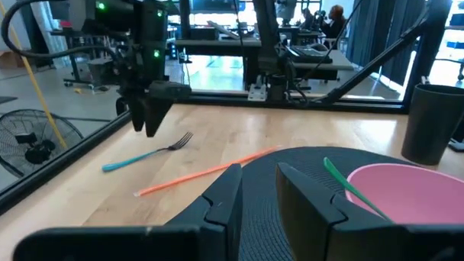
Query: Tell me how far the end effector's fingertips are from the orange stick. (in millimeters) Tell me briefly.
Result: Close to 298 millimetres.
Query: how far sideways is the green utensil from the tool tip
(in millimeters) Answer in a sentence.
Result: It comes to 86 millimetres right.
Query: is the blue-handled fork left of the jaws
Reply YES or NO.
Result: YES
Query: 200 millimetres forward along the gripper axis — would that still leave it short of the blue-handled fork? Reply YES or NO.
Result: YES
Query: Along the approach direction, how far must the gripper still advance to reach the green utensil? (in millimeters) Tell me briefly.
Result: 126 millimetres forward.
